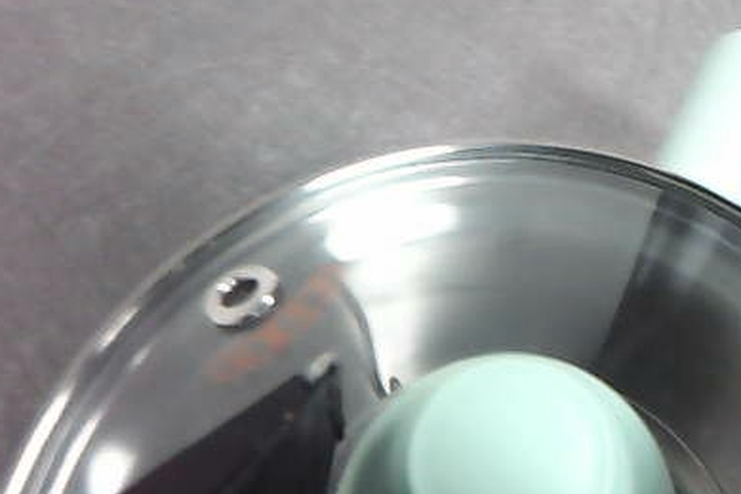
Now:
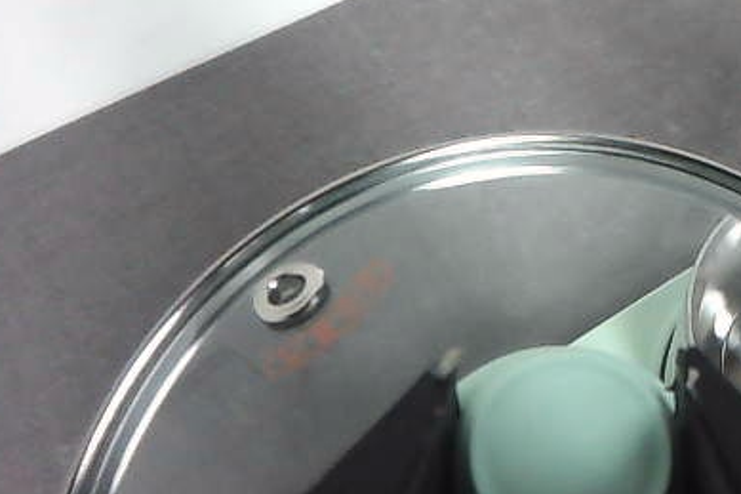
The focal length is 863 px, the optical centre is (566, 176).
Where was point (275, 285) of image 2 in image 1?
moved
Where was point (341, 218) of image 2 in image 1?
moved
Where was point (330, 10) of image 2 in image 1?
out of view
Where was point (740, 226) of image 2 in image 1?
moved
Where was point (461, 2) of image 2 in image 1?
out of view
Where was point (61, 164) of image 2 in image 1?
out of view
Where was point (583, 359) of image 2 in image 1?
moved
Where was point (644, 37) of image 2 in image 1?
[213, 27]
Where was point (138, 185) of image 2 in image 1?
out of view
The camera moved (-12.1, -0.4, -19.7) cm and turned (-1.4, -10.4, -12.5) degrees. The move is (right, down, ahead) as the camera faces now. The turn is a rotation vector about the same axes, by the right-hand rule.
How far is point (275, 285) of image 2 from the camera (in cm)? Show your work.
In image 1: it moved, so can't triangulate
Depth: about 16.4 cm
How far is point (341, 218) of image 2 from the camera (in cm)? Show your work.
In image 1: it moved, so can't triangulate
Depth: about 17.0 cm
